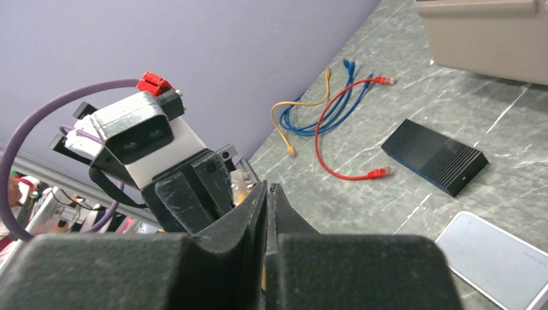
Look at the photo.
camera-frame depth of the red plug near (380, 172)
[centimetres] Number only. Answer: 47.3
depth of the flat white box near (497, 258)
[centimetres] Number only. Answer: 29.6
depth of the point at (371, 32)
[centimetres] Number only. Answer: 74.5
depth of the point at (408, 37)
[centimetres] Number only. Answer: 62.8
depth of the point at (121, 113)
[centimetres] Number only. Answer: 18.0
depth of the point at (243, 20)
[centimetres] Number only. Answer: 71.6
